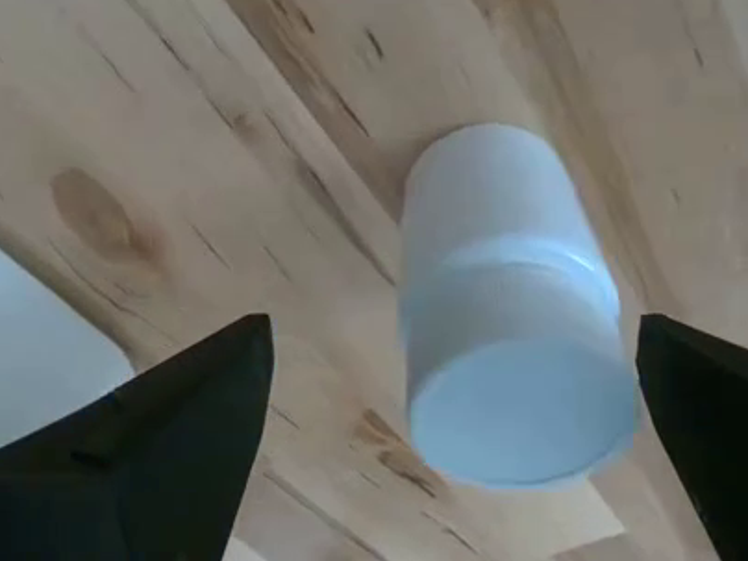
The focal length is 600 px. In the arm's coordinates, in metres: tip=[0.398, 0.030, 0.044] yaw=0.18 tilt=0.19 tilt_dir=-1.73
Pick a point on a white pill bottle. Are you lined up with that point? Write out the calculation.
White pill bottle: pixel (513, 308)
Where the gripper would land: (462, 337)
Gap right in the picture ~ 0.006 m
Gap up in the picture ~ 0.018 m
Picture right, in the arm's axes = (cos(yaw), sin(yaw)) = (cos(0.18), sin(0.18)) = (0.984, 0.179)
Picture up, in the arm's axes = (-sin(yaw), cos(yaw)) = (-0.179, 0.984)
Move = gap right * picture right + gap up * picture up = 0.006 * (0.984, 0.179) + 0.018 * (-0.179, 0.984) = (0.003, 0.019) m
Target = tip + move = (0.398, 0.030) + (0.003, 0.019) = (0.401, 0.049) m
Distance to move = sqrt(0.003**2 + 0.019**2) = 0.019 m
Lined up (within 0.02 m)? 0.019 < 0.02, so yes
